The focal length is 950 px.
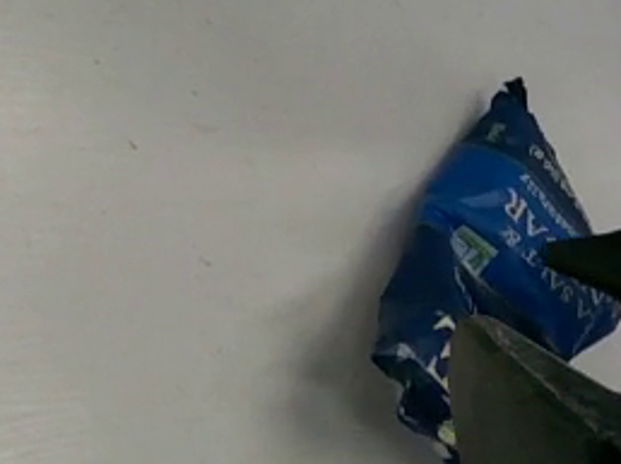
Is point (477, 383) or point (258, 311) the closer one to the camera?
point (477, 383)

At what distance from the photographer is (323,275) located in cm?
43.0

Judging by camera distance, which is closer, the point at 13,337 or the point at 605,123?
the point at 13,337

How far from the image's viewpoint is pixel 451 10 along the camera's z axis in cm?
49.6

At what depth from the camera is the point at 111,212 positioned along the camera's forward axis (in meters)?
0.352

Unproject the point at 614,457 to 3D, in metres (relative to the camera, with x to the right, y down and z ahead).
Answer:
(0.028, 0.021, 0.091)

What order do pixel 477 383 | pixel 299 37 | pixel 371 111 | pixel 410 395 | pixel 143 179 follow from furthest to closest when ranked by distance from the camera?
pixel 371 111 > pixel 299 37 > pixel 410 395 > pixel 143 179 > pixel 477 383

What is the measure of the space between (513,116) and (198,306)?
204mm

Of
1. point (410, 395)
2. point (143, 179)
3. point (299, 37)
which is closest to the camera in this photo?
point (143, 179)

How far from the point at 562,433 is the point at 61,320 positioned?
0.857 feet

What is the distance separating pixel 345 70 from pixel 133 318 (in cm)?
15.9

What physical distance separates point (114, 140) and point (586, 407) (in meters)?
0.275

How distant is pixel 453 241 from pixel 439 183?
0.032 meters

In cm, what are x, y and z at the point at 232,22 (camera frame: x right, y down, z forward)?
(-3.3, -8.8, 39.4)

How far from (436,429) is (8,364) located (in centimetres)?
17.6

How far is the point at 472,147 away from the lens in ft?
1.564

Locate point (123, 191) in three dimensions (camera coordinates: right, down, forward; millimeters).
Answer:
(-71, -16, 356)

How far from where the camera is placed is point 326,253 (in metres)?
0.431

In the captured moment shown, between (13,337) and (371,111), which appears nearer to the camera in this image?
(13,337)

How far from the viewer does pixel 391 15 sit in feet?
1.521

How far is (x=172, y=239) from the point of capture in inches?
14.62

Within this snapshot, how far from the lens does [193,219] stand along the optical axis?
37.8 centimetres

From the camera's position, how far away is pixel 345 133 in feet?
1.442
